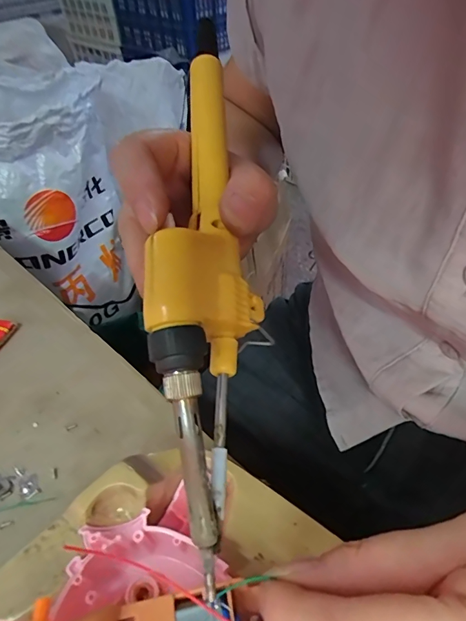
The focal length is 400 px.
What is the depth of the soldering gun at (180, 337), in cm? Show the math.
Edges: (206, 18), (206, 604)
Real size ≈ 22.2 cm
Size in pixels = 604 - 18 = 586 px
Depth = focal length * real size / size in pixels = 400 * 22.2 / 586 = 15.2 cm
